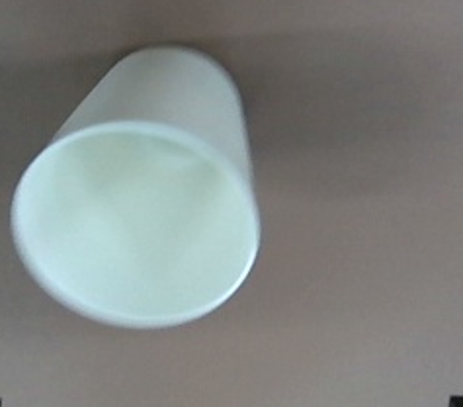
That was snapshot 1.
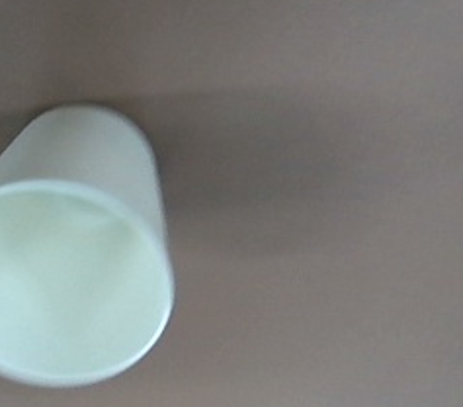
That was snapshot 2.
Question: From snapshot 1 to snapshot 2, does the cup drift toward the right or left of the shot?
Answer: left

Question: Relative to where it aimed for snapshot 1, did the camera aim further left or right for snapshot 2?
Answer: right

